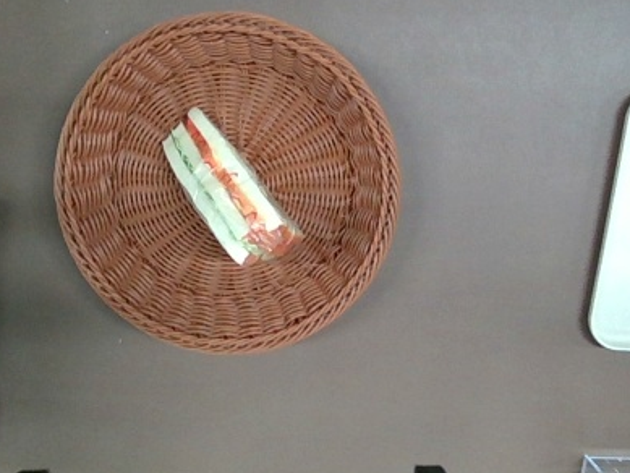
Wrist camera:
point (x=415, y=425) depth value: 647 mm
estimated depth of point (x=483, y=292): 624 mm
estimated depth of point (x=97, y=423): 627 mm
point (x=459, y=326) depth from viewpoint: 630 mm
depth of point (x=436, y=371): 637 mm
